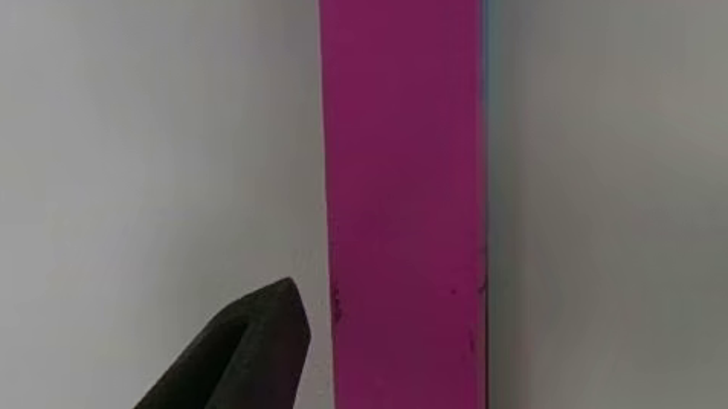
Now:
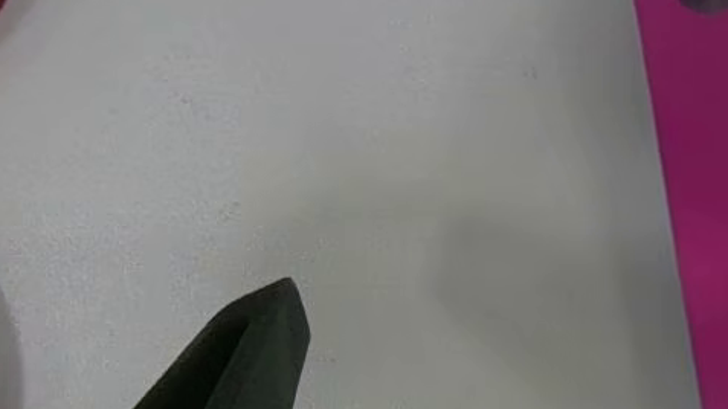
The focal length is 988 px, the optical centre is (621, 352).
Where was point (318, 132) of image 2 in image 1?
out of view
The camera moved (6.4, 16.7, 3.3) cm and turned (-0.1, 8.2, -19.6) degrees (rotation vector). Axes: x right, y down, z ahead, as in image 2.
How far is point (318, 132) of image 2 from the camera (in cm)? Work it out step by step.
In image 1: out of view, so can't triangulate
Depth by eye ≈ 14.1 cm
